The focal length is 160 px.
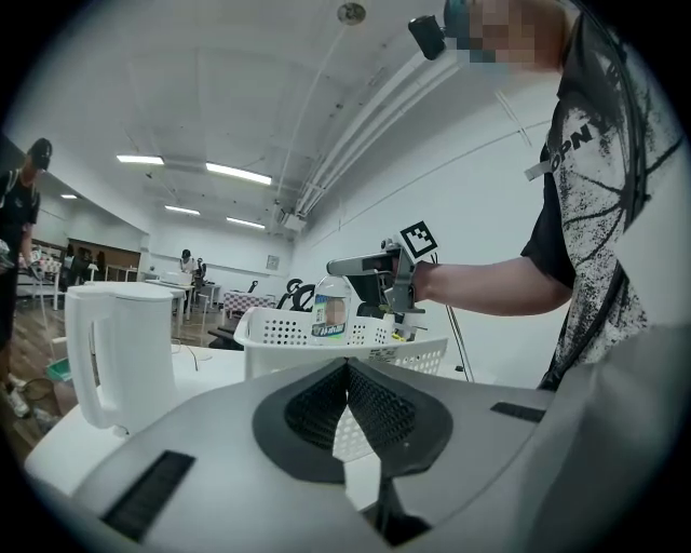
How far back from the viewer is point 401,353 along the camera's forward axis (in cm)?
21.5

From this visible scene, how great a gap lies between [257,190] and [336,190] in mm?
2469

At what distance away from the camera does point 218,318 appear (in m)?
3.725

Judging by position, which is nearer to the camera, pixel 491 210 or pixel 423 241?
pixel 423 241

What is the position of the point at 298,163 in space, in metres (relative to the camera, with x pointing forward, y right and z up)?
(2.973, -0.977, 2.451)

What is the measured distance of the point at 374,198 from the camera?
191.5cm

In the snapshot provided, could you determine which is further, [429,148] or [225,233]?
[225,233]

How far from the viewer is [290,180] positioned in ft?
11.634

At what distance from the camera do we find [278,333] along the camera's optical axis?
0.361 meters

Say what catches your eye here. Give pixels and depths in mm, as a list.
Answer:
- bottle [329, 309]: 255 mm

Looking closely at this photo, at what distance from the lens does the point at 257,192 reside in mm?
3992

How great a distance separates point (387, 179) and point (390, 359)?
203.2 centimetres

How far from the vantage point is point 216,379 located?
332 mm

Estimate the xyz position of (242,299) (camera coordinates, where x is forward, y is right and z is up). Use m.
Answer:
(3.221, -2.234, -0.451)

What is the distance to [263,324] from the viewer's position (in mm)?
346

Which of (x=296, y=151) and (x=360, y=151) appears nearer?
(x=360, y=151)

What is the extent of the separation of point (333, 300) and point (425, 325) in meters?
1.098

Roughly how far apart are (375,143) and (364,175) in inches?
22.16
